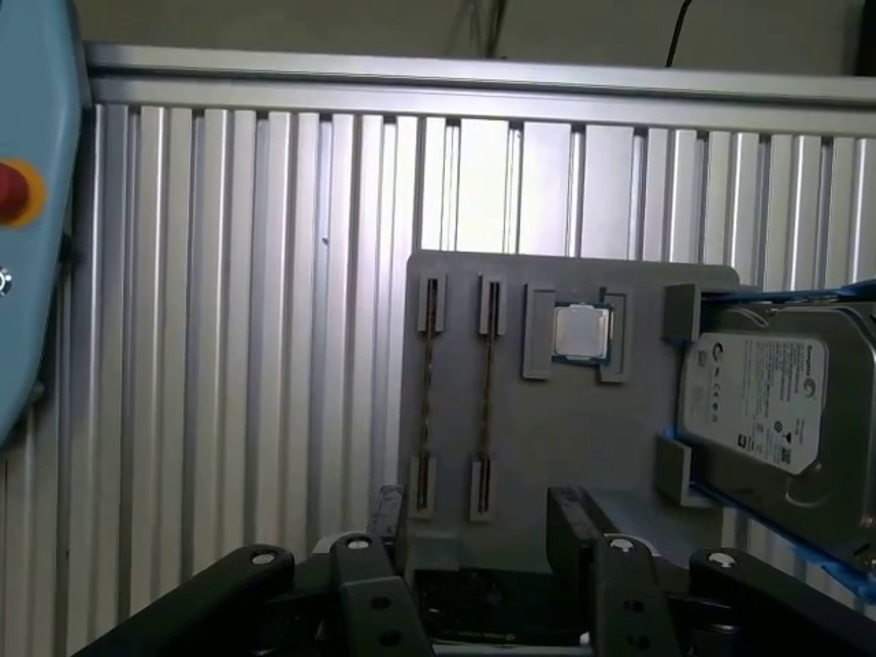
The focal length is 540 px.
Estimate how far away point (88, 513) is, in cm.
34.0
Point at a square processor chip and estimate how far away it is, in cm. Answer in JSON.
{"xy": [582, 333], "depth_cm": 32.4}
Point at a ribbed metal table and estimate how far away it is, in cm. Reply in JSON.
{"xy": [248, 344], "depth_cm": 33.7}
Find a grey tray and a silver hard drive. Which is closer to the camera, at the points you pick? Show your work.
Grey tray: pixel (548, 453), depth ≈ 33.4 cm
Silver hard drive: pixel (780, 403), depth ≈ 23.8 cm
Depths: 23.8 < 33.4
Answer: silver hard drive
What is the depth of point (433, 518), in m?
0.335
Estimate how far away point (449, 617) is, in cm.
27.3
